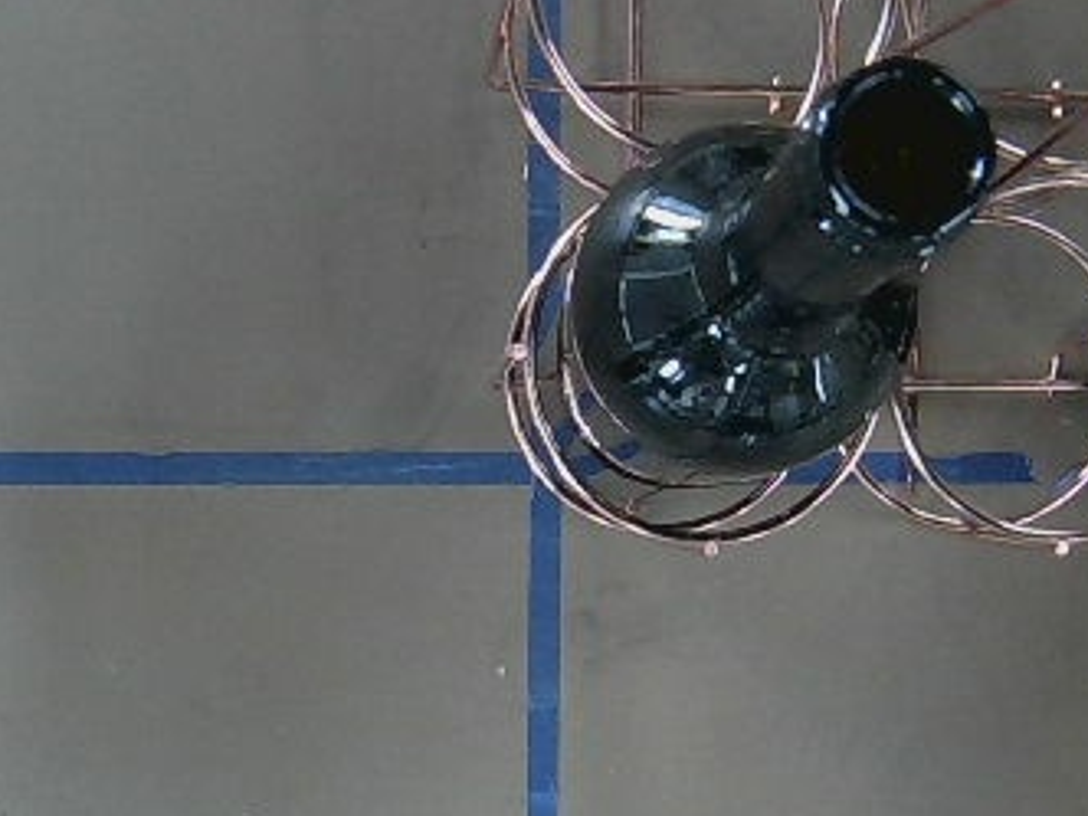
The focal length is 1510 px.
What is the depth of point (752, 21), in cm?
45.4
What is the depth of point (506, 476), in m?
0.464
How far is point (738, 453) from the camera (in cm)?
30.7
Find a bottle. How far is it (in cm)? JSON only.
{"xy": [742, 280], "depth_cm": 27.4}
